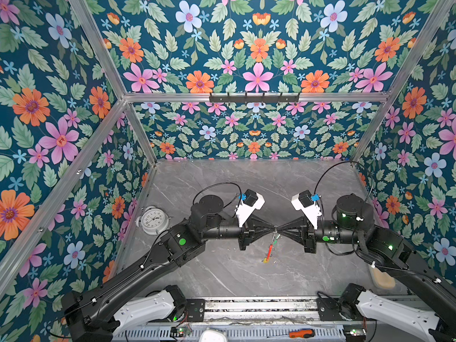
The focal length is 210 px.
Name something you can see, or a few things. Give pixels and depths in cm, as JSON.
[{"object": "white round alarm clock", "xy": [153, 220], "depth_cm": 94.0}, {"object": "aluminium base rail", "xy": [236, 310], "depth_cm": 76.6}, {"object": "black hook rail", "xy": [282, 98], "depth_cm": 93.3}]
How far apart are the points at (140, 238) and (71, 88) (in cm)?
62.2
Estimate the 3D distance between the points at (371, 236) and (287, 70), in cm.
71.3
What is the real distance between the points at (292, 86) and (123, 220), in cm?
98.8
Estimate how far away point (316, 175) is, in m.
1.161
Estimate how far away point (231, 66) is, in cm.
85.9
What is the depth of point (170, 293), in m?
0.654
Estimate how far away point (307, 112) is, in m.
1.035
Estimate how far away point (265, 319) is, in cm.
74.4
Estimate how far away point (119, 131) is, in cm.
95.8
